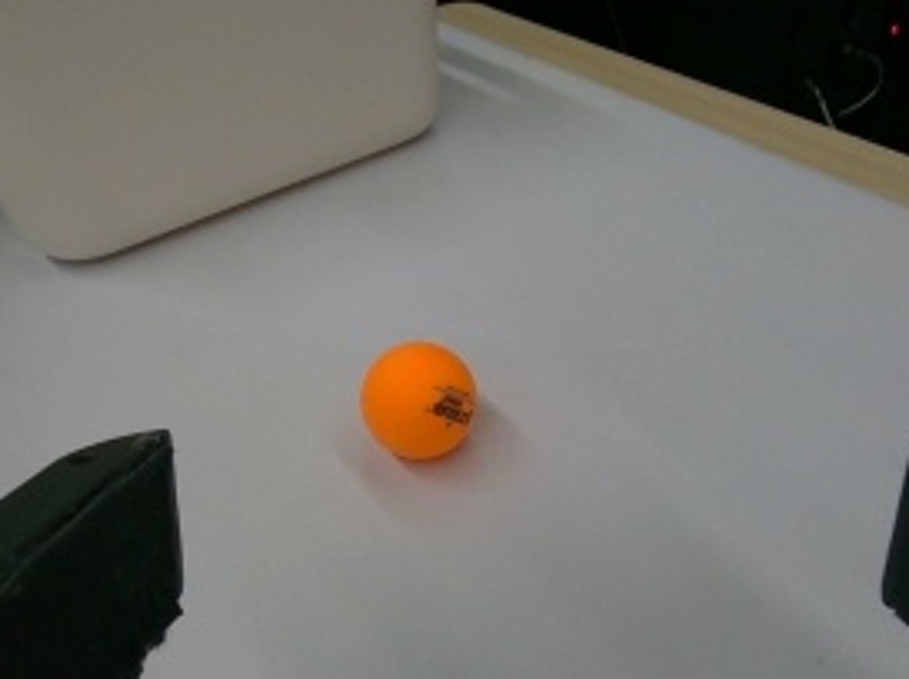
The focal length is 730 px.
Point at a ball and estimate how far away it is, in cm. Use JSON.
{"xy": [421, 401], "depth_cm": 23.4}
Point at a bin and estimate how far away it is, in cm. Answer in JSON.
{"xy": [168, 101], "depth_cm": 33.0}
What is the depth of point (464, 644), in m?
0.210
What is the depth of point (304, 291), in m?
0.336
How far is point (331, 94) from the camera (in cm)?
37.9
